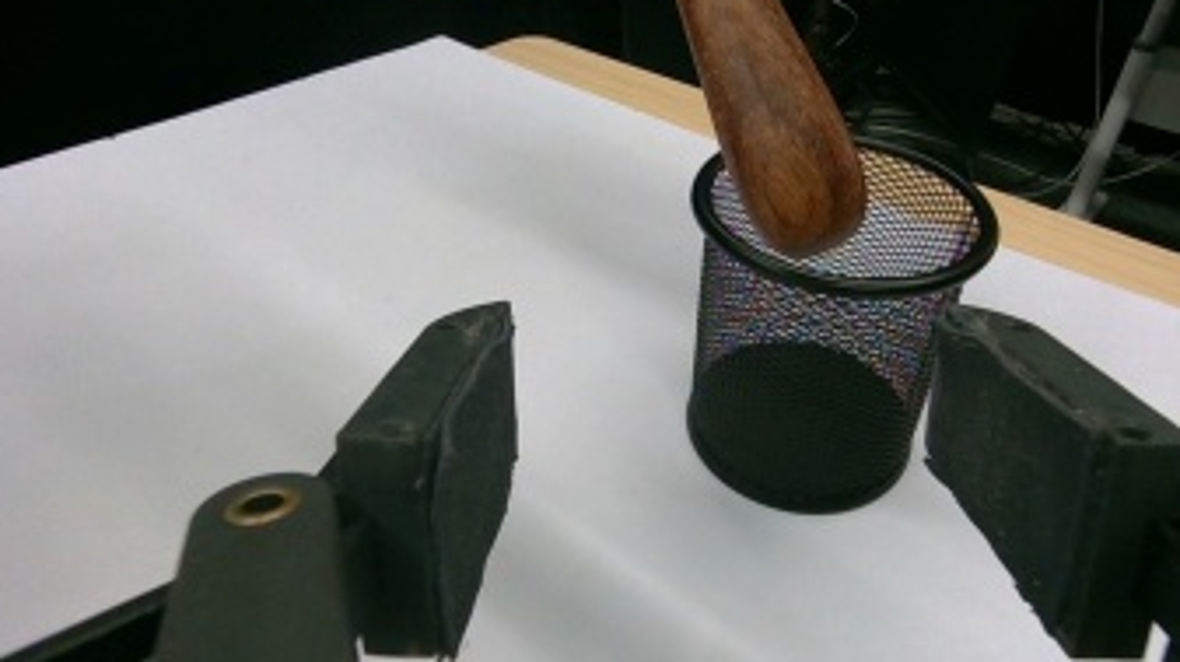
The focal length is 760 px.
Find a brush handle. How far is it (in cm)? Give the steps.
Pixel: (772, 110)
Opposite edges: (703, 86), (798, 42)
Size in pixels = √((798 - 703)² + (86 - 42)²) = 105 px
Real size ≈ 2.3 cm
Distance from the camera = focal length × real size / size in pixels = 760 × 2.3 / 105 = 16.6 cm
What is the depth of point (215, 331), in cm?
32.0
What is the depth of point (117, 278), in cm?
34.4
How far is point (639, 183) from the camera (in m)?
0.427
